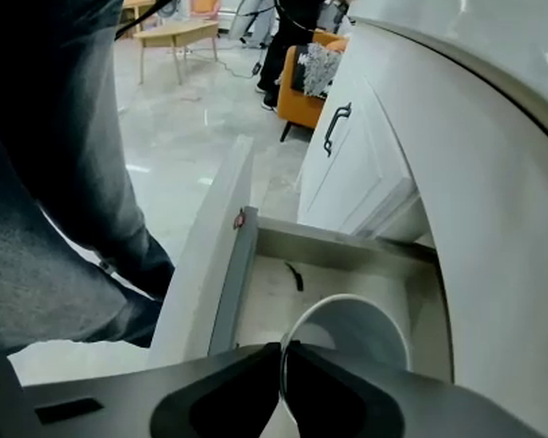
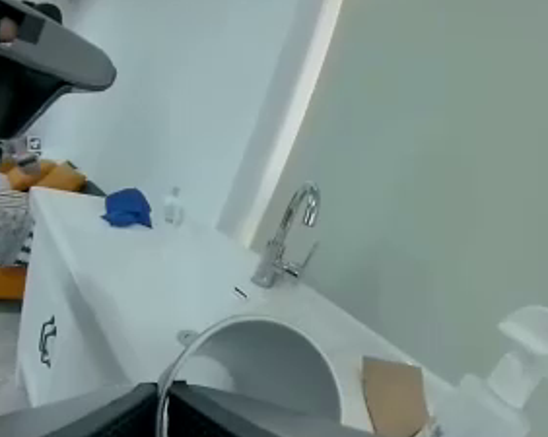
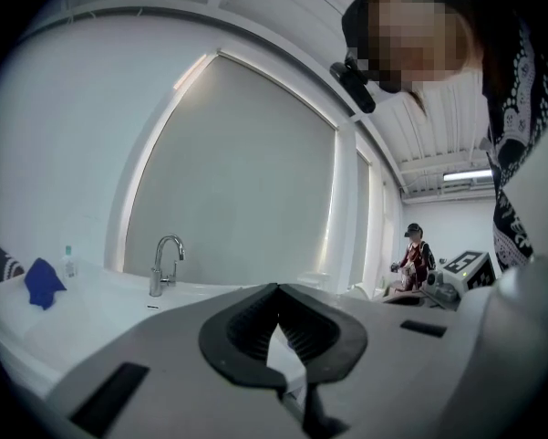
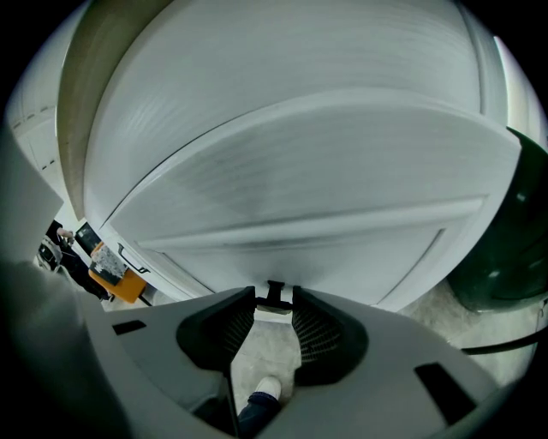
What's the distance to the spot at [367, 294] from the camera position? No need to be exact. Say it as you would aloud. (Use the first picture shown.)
Nine inches.

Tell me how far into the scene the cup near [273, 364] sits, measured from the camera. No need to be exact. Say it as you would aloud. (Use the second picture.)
Five inches.

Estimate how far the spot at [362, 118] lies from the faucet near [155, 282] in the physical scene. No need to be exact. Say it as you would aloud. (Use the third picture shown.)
Ninety-nine inches.

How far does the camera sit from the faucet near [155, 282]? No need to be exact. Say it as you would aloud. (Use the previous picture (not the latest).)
Sixteen inches.

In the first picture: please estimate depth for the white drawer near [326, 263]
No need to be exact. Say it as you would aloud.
Nine inches.

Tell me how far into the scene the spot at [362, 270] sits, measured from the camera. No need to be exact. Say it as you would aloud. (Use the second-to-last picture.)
Seventy-three inches.

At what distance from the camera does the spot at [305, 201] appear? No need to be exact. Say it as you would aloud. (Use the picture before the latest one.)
Forty-seven inches.

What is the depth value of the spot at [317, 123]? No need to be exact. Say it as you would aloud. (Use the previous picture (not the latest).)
Fifty-four inches.

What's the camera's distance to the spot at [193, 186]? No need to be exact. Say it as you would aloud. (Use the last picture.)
Three inches.

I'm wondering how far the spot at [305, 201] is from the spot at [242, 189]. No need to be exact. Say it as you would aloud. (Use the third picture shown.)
Twenty-three inches.

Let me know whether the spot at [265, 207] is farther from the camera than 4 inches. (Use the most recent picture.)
No.

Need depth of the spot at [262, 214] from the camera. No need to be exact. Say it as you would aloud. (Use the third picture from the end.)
Forty inches.

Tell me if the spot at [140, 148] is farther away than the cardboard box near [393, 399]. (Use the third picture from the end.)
Yes.

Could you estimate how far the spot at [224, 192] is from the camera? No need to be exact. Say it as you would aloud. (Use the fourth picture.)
Three inches.

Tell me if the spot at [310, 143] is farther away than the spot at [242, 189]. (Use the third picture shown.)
Yes.

